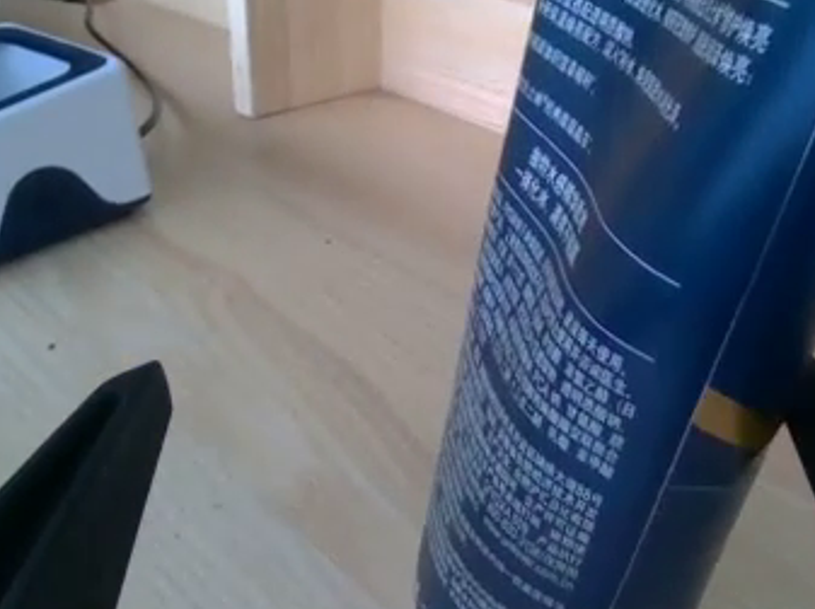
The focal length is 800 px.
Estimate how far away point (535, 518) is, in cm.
12.5
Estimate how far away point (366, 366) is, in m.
0.288
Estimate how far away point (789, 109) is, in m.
0.078
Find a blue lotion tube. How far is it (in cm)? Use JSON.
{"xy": [719, 105], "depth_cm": 8.2}
